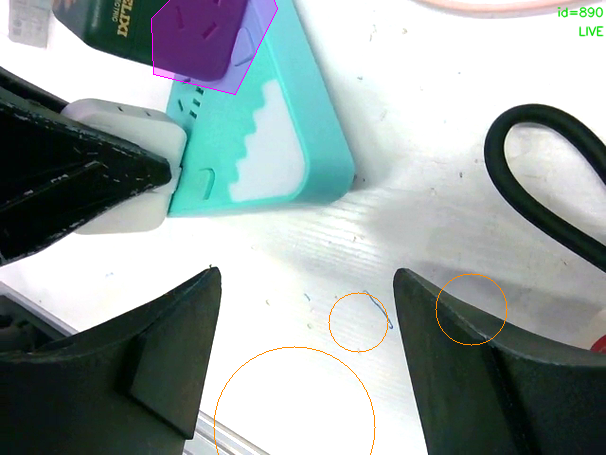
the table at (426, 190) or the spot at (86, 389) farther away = table at (426, 190)
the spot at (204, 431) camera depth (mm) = 296
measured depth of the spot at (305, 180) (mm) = 144
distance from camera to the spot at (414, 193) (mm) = 174
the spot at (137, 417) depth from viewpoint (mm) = 79
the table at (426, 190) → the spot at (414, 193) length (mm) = 6
